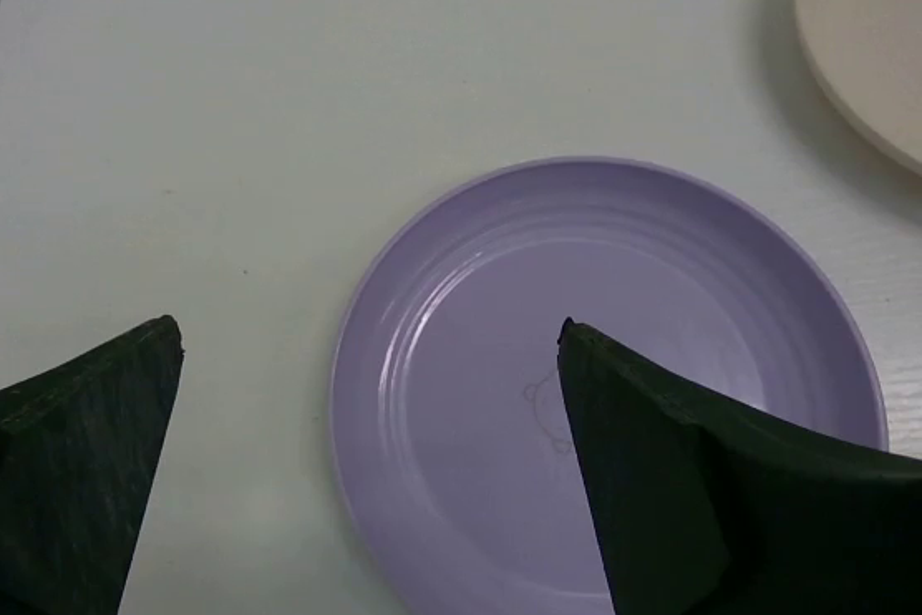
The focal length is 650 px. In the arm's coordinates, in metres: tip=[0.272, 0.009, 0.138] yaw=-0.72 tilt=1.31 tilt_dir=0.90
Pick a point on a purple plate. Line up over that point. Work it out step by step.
Purple plate: at (451, 438)
Going straight down, the gripper lands at: (435, 431)
Offset right in the picture ≈ 0.006 m
Offset up in the picture ≈ -0.003 m
Picture right, in the arm's axes = (cos(yaw), sin(yaw)) = (cos(-0.72), sin(-0.72)) = (0.752, -0.659)
Picture up, in the arm's axes = (-sin(yaw), cos(yaw)) = (0.659, 0.752)
Move = offset right · picture right + offset up · picture up = 0.006 · (0.752, -0.659) + (-0.003) · (0.659, 0.752) = (0.003, -0.006) m
Target = tip + move = (0.272, 0.009) + (0.003, -0.006) = (0.275, 0.003) m
Distance to move = √(0.003² + (-0.006)²) = 0.007 m
Lined up already (within 0.02 m)? 0.007 < 0.02, so yes
